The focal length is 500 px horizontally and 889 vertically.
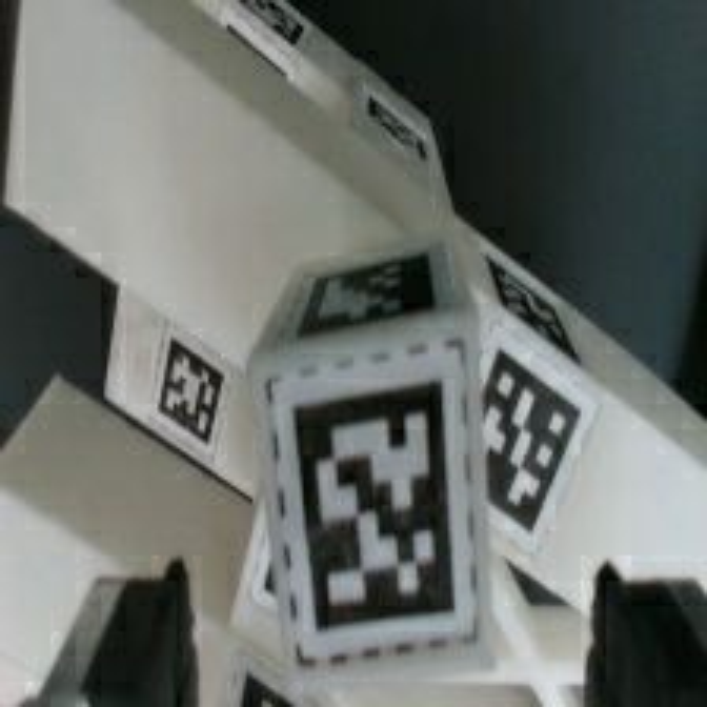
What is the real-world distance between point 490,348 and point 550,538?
0.031 metres

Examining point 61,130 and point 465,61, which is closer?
point 61,130

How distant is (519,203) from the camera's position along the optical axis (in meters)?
0.194

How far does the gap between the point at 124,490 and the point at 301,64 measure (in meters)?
0.094

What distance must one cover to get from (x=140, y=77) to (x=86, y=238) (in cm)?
2.3

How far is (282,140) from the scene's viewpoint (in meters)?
0.100

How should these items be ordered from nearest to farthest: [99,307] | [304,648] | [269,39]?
[304,648] → [269,39] → [99,307]

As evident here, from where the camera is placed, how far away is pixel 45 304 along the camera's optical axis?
0.695 ft

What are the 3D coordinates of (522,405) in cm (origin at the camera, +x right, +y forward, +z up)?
(3.5, 10.6, -0.7)

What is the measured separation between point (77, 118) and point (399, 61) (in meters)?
0.115

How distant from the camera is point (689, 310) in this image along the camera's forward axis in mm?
202

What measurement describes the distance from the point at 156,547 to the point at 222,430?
0.079m

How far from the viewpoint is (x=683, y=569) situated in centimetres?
11.4

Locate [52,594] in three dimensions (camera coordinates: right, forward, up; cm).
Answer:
(-8.2, 13.4, -3.7)

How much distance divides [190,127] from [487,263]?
2.63 inches

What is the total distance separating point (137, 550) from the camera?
138 mm

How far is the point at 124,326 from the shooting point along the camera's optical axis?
0.683ft

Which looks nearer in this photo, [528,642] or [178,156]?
[178,156]

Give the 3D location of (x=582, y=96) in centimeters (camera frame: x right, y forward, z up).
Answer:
(8.2, 18.4, 5.2)

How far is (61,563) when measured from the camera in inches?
5.21

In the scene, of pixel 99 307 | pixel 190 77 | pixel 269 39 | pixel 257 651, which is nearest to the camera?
pixel 190 77

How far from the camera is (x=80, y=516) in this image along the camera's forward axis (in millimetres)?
135
